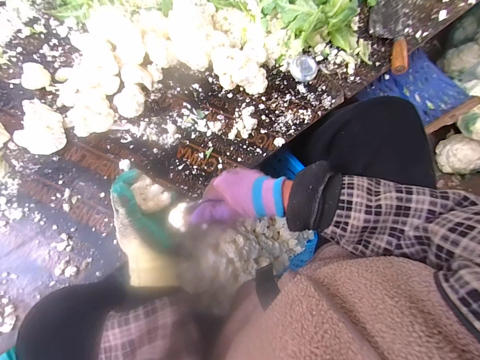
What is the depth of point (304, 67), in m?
0.559
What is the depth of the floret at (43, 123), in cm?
51.3
